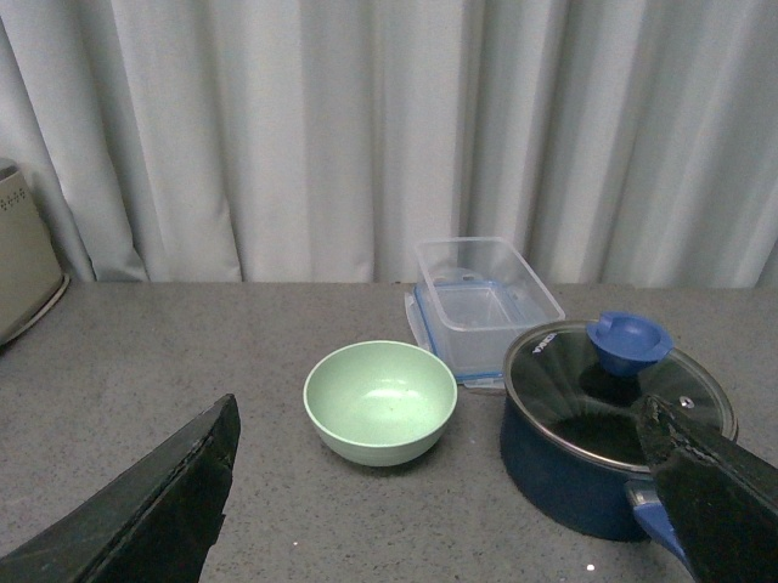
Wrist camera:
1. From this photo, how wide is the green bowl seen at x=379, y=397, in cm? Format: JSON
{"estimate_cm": 13.2}
